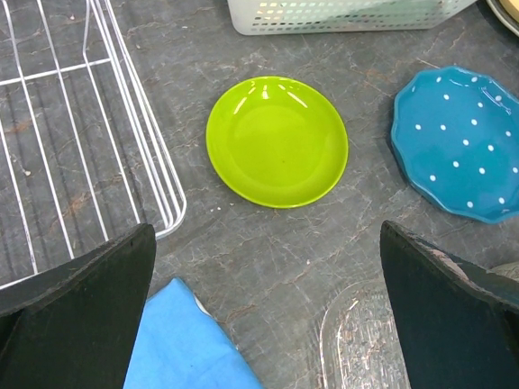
How far ahead of your fingertips is the white latticed basket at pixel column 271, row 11, counting only the way the gripper faces? Reply in plain English.
Answer:
31 centimeters from the fingertips.
How far ahead of your fingertips is the lime-green plate at pixel column 277, row 134, counting only the way the gripper faces? Reply in plain English.
Answer:
23 centimeters from the fingertips.
How far ahead of your fingertips is the blue dotted scalloped plate at pixel column 468, row 140, counting only the way the gripper faces? Reply in plain English.
Answer:
25 centimeters from the fingertips.
Is the target, the blue dotted scalloped plate at pixel column 468, row 140, left or right of where the fingers are? Reply in plain English.
Answer:
Should be right.
